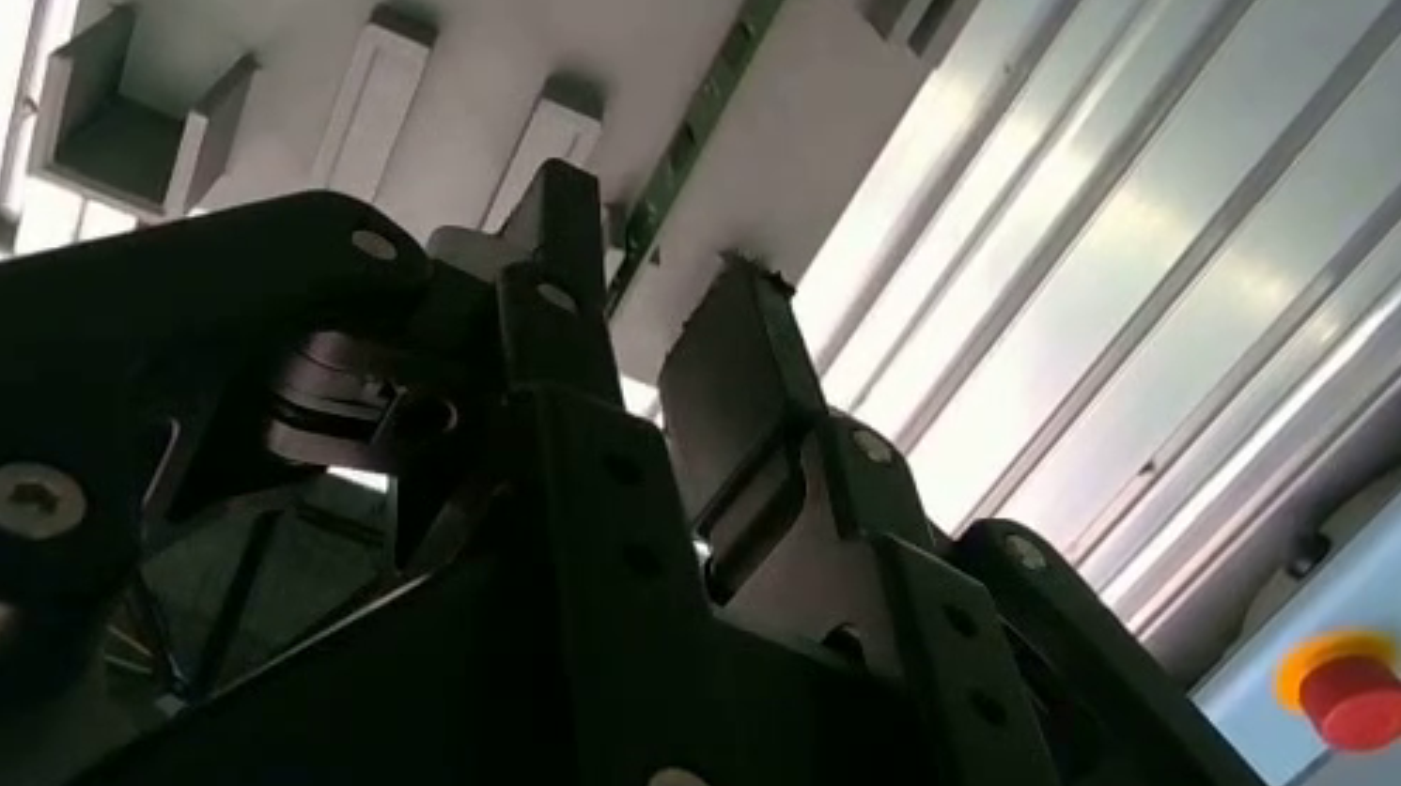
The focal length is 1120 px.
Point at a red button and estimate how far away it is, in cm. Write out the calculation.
Pixel: (1357, 705)
Edges: (1316, 729), (1398, 678)
Size in the image = sqrt((1398 - 1316)^2 + (729 - 678)^2) = 97 px
True size: about 2.8 cm
Depth = focal length * true size / size in the image = 1120 * 2.8 / 97 = 32.3 cm
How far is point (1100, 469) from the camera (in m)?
0.36
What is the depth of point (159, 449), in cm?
9.0
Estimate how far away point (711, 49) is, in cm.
28.6
